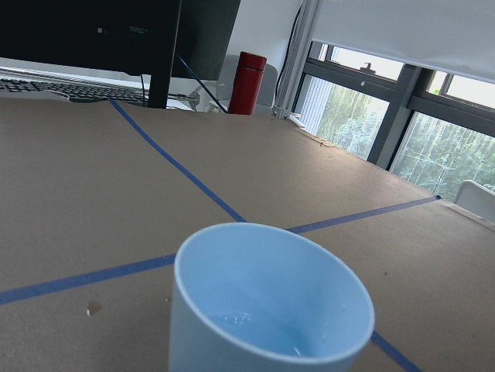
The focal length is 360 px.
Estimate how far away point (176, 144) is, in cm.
50.1
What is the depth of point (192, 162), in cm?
45.7
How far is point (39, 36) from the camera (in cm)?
57.6
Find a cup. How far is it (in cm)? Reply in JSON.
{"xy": [267, 301], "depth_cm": 17.8}
